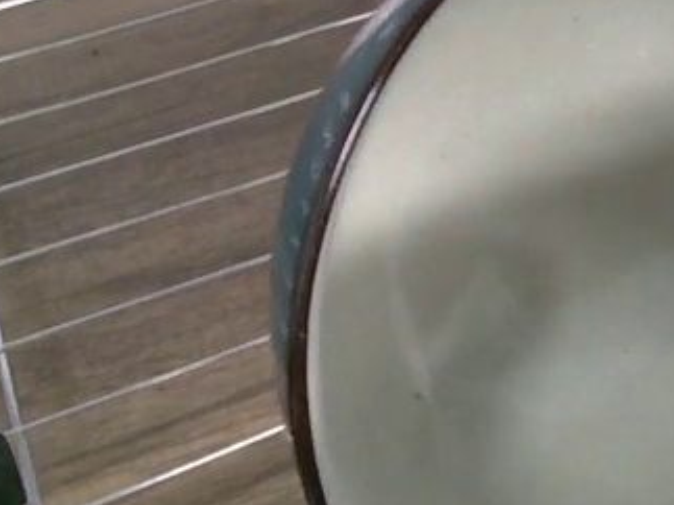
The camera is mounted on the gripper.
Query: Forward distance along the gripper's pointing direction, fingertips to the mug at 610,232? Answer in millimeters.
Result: The mug at 610,232: 64mm.
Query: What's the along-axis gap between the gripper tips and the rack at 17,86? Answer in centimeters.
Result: Roughly 26.8cm ahead of the tips.
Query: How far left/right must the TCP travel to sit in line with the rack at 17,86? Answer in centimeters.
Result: Should be 16.5cm to the left.
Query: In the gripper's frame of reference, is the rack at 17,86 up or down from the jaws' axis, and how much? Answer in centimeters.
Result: Move 4.0cm down.
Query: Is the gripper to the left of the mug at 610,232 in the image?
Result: Yes.
